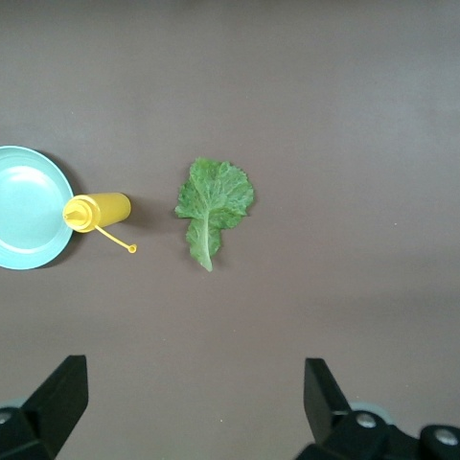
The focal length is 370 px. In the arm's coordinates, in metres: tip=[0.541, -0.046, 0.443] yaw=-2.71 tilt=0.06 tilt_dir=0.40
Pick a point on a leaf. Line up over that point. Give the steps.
Leaf: at (216, 196)
Where the gripper would land: (229, 237)
Error right in the image ≈ -0.020 m
Error up in the image ≈ 0.066 m
Image right, in the arm's axes = (cos(yaw), sin(yaw)) = (cos(-2.71), sin(-2.71)) = (-0.908, -0.418)
Image up, in the arm's axes = (-sin(yaw), cos(yaw)) = (0.418, -0.908)
Move = error right · image right + error up · image up = -0.020 · (-0.908, -0.418) + 0.066 · (0.418, -0.908) = (0.046, -0.052) m
New position = tip + move = (0.541, -0.046) + (0.046, -0.052) = (0.587, -0.098) m
Distance to move = √(0.046² + (-0.052)²) = 0.069 m
Lined up already (within 0.02 m)? 0.069 ≥ 0.02, so no
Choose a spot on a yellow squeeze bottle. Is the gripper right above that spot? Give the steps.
Yellow squeeze bottle: at (92, 211)
Where the gripper would land: (229, 237)
Error right in the image ≈ -0.167 m
Error up in the image ≈ 0.053 m
Image right, in the arm's axes = (cos(yaw), sin(yaw)) = (cos(-2.71), sin(-2.71)) = (-0.908, -0.418)
Image up, in the arm's axes = (-sin(yaw), cos(yaw)) = (0.418, -0.908)
Move = error right · image right + error up · image up = -0.167 · (-0.908, -0.418) + 0.053 · (0.418, -0.908) = (0.174, 0.022) m
New position = tip + move = (0.541, -0.046) + (0.174, 0.022) = (0.715, -0.024) m
Distance to move = √(0.174² + 0.022²) = 0.175 m
Lined up (within 0.02 m)? 0.175 ≥ 0.02, so no
